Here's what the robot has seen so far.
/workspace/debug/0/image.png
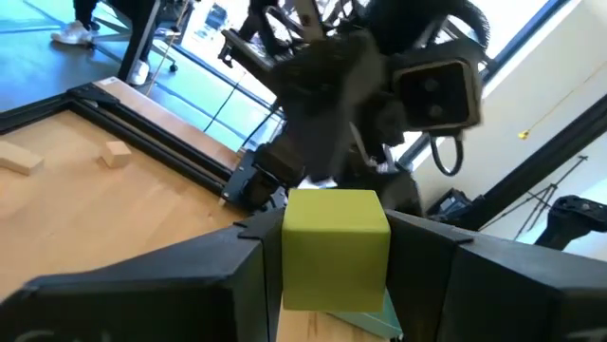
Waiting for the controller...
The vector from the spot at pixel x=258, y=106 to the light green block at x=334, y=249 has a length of 2.76m.
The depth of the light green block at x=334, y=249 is 0.09m.
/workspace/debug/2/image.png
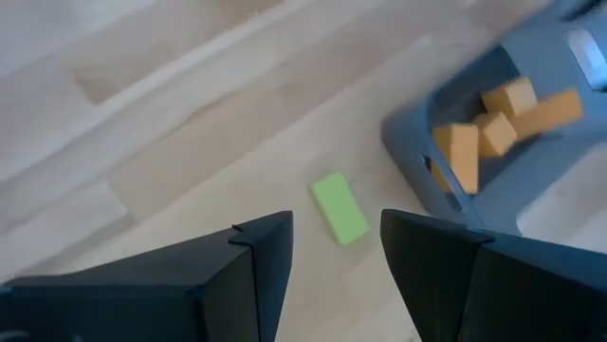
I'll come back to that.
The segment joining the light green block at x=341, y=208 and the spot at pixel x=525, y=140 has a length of 0.23m.
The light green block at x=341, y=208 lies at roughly 0.27m from the camera.
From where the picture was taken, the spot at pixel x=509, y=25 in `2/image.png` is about 0.33m away.
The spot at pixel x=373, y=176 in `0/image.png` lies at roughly 0.21m from the camera.
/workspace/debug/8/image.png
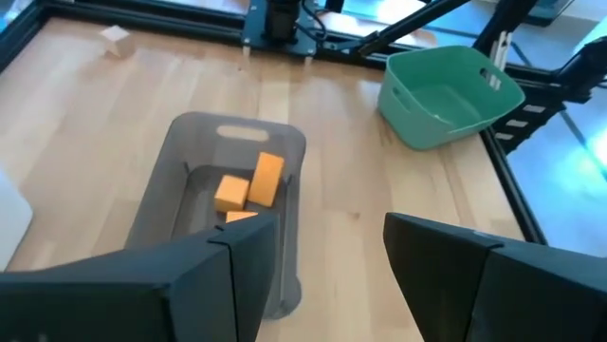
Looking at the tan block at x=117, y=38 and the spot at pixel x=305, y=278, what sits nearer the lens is the spot at pixel x=305, y=278.
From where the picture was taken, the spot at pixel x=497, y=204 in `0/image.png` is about 0.59m away.
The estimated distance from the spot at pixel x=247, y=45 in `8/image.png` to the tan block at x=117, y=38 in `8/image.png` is 0.20m.
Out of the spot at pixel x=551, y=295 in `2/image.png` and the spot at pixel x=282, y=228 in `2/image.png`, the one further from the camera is the spot at pixel x=282, y=228 in `2/image.png`.
